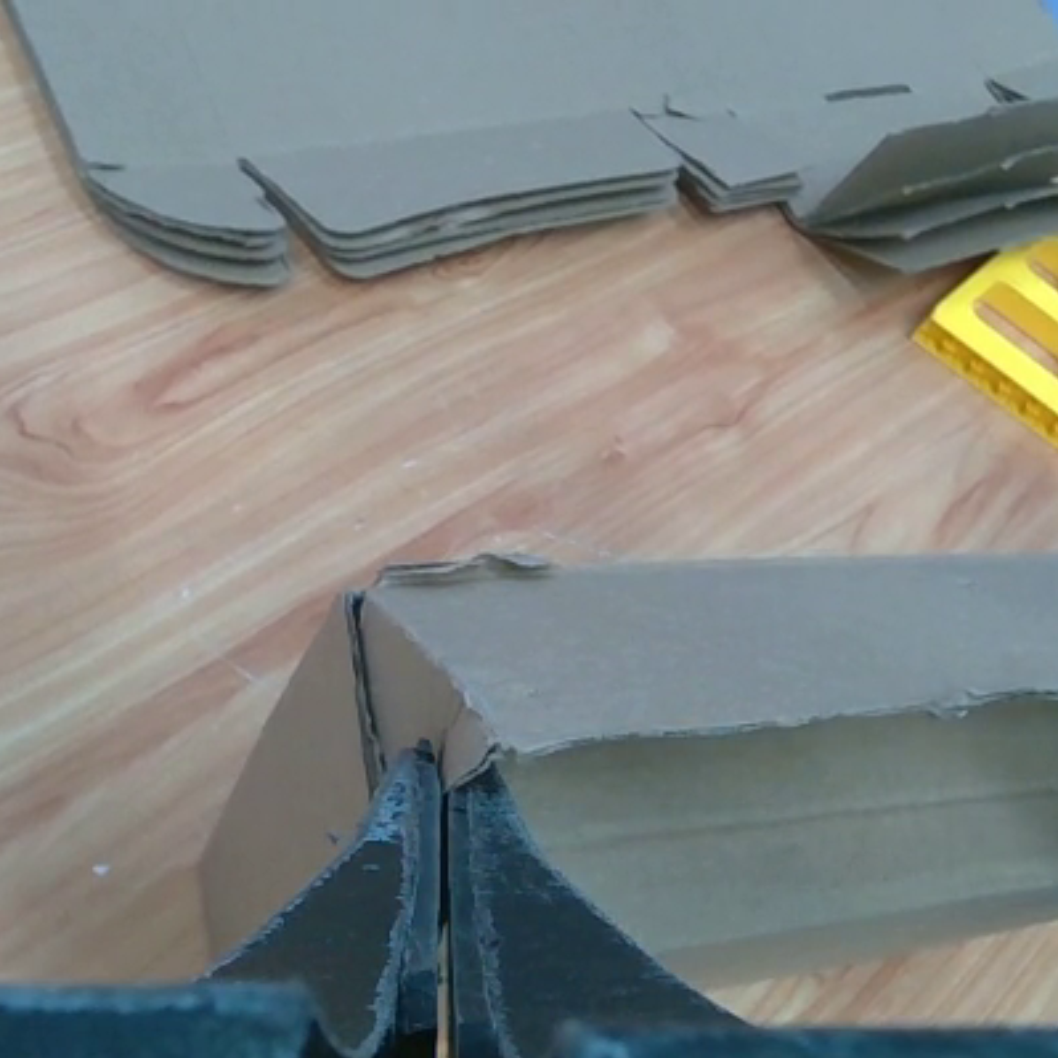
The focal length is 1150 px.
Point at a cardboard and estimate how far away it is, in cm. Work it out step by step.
Location: (847, 759)
Endpoints: (879, 560), (884, 953)
Apparent size = √((884 − 879)² + (953 − 560)²) = 393 px
Real size ≈ 6.6 cm
Depth = focal length × real size / apparent size = 1150 × 6.6 / 393 = 19.3 cm
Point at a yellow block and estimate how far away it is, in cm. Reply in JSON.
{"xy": [1027, 303], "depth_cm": 53.1}
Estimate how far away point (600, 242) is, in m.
0.475
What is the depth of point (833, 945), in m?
0.189
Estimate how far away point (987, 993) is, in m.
0.400
